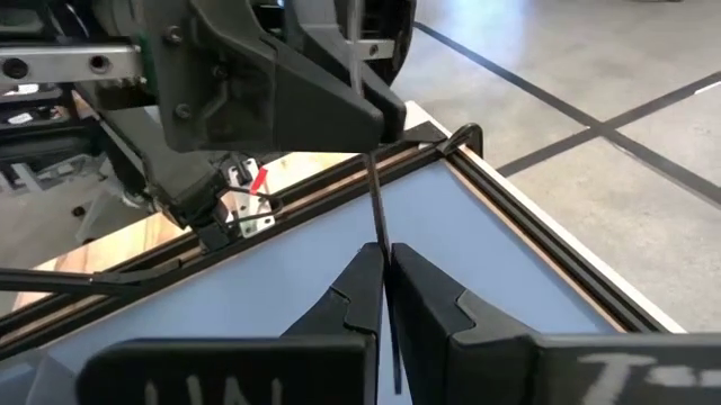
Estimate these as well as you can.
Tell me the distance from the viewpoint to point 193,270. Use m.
0.539 metres.
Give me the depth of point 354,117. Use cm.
10.4 centimetres.
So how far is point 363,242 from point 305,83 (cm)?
41.2 centimetres.
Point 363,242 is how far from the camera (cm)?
50.8 centimetres.
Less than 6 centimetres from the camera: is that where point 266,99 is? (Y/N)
N.
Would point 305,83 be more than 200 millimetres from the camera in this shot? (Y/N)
N.
